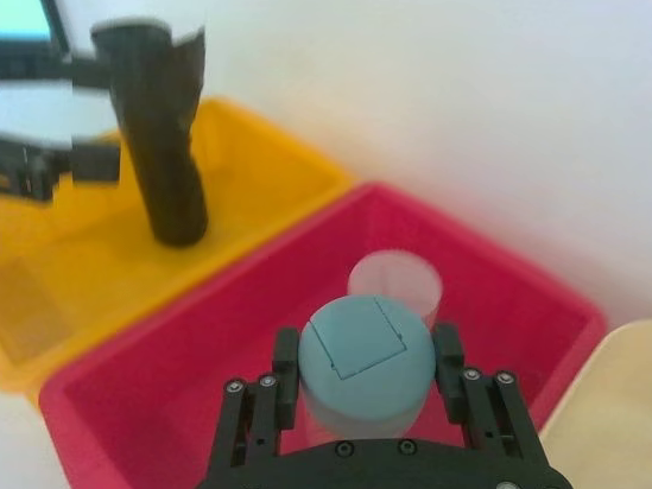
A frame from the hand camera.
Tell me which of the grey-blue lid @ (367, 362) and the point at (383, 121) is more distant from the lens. When the grey-blue lid @ (367, 362) and the point at (383, 121) are compared by camera distance, the farther is the point at (383, 121).
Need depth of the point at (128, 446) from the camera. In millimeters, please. In camera coordinates, the point at (128, 446) has a depth of 239 millimeters.
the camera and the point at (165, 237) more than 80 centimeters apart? no
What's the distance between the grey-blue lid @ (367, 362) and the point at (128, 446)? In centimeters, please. A straight line from the grey-blue lid @ (367, 362) to the point at (128, 446) would be 16.1 centimeters long.
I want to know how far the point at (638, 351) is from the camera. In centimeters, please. The depth of the point at (638, 351) is 23.0 centimeters.
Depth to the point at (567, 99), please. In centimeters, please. The distance between the lens and the point at (567, 99) is 23.3 centimeters.
